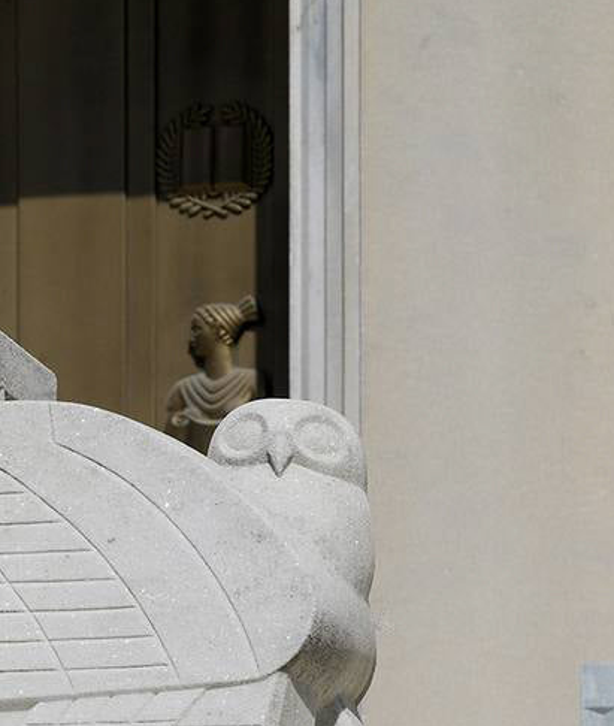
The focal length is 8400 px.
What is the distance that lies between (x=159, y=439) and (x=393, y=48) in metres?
9.11

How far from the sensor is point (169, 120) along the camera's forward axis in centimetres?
2701

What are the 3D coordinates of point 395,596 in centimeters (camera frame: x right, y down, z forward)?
(25, 67, 2409)

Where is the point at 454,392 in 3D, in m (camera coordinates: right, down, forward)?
(0.43, 0.08, 24.27)

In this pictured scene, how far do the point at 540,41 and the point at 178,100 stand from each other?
8.80 ft

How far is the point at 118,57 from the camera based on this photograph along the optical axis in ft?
89.4

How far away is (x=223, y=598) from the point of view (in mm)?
15707

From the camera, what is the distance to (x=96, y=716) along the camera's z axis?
15.6m

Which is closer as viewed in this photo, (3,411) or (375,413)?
(3,411)

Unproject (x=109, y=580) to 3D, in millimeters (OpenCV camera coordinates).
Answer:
(-370, 408, 15769)

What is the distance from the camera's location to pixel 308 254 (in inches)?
984

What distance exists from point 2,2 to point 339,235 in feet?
10.3

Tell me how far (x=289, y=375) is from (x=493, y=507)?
210 cm

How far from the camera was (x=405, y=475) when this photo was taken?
24.2m

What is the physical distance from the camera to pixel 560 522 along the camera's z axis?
941 inches

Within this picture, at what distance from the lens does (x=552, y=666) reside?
23717 mm

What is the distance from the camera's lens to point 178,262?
26767 millimetres

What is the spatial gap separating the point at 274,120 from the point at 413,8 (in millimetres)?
2027

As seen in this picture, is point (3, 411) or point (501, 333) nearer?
point (3, 411)

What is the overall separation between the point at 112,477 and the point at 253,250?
10875mm

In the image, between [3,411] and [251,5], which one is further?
[251,5]
